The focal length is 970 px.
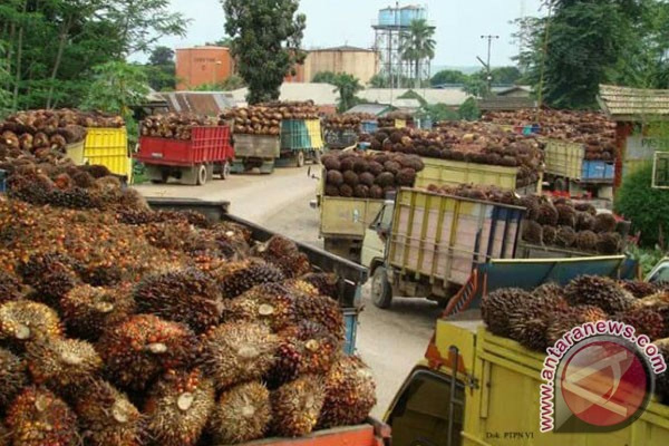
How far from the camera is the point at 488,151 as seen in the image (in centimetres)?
2448

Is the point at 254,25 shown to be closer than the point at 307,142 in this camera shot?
No

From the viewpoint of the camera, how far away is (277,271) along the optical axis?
5711 millimetres

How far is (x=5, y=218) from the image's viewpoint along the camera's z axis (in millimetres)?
6793

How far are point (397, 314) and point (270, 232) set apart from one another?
7323 millimetres

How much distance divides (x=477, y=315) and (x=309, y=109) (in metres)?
35.4

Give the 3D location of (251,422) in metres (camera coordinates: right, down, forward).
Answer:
(-0.36, 0.88, 4.29)

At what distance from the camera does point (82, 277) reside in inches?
219

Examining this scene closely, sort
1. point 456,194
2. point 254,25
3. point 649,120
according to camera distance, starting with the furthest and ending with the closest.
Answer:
1. point 254,25
2. point 649,120
3. point 456,194

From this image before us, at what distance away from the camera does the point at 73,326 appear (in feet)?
15.4

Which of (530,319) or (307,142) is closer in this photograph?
(530,319)

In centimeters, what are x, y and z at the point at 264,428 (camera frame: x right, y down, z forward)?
(-31, 91, 433)

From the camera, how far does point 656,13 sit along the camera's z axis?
5625 cm

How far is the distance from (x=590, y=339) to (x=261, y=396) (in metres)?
2.03

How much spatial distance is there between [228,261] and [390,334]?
25.1 feet

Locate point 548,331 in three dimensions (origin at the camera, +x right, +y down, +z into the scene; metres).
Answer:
(1.20, 0.61, 5.44)

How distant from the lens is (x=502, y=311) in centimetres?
577

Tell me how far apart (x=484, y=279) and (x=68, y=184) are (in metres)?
4.13

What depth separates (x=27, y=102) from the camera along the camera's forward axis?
1518 inches

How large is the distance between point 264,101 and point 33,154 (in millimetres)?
37029

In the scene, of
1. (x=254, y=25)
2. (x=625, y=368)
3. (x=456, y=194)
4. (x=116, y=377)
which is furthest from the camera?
(x=254, y=25)

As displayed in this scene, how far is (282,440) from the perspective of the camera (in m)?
4.32

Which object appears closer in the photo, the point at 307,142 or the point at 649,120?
the point at 649,120
